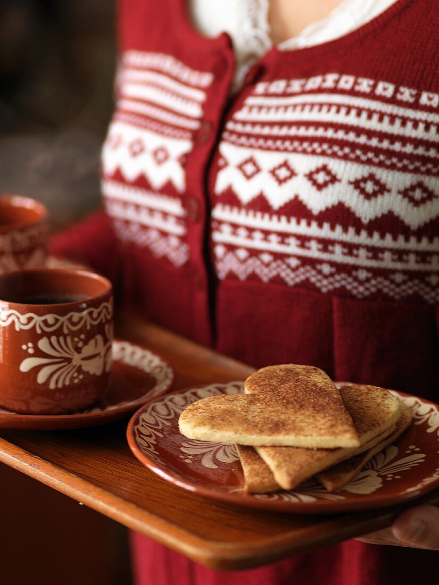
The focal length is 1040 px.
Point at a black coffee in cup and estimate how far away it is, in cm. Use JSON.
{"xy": [49, 299], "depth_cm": 69.8}
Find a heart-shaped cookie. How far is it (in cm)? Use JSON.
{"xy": [275, 411], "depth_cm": 57.8}
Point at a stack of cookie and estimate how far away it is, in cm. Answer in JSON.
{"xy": [298, 427], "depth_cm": 56.2}
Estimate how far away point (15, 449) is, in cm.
62.0
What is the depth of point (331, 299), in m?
0.735
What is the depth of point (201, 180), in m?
0.782
